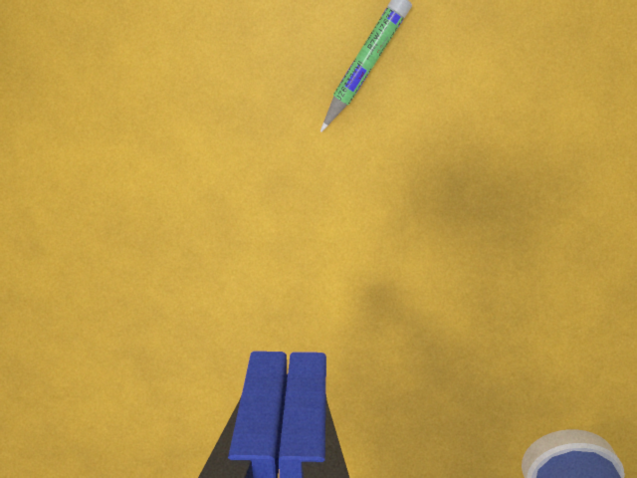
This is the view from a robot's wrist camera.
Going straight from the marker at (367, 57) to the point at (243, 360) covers 306 mm.
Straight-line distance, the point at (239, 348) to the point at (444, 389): 206 mm.
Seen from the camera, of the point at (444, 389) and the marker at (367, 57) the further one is the point at (444, 389).
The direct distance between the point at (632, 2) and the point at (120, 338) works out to 516 mm.
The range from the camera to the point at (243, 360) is 463 mm.
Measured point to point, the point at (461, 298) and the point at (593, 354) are 133 mm apart.
